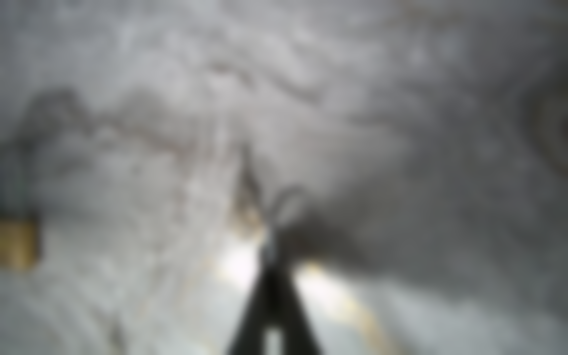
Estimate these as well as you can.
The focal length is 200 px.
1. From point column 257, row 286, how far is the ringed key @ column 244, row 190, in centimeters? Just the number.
5.9
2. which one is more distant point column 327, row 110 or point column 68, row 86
point column 68, row 86
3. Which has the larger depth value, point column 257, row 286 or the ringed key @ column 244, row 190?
ringed key @ column 244, row 190
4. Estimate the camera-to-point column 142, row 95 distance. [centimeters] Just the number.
15.1
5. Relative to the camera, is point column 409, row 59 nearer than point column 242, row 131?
yep
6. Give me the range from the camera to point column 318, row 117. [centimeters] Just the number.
11.2
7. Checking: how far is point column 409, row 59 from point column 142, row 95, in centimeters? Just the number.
17.5
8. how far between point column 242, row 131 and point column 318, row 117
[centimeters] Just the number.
4.8
